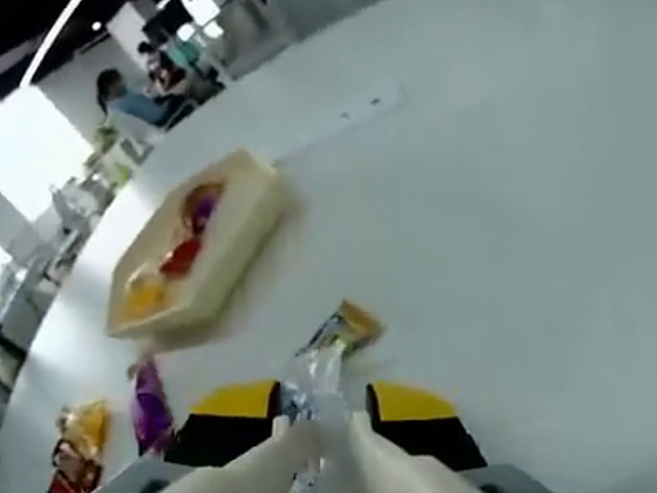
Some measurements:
Estimate depth: the cream hexagonal tray at (226, 254). Roughly is fine. Don't use digits.
twenty-two centimetres

What's the distance from my viewpoint to the spot at (58, 60)? Roughly is fine. Don't use digits.
three hundred ninety-six centimetres

How far apart, point to point, are the spot at (500, 218) and the cream hexagonal tray at (226, 254)? Roughly is fine. Don't use digits.
sixteen centimetres

Work out how far the spot at (520, 372) is from the camera's viewpoint. Roughly is fine. Don't use digits.
eleven centimetres

Depth of the spot at (330, 253) from the viewer? Roughly is fine. Don't use digits.
twenty-one centimetres

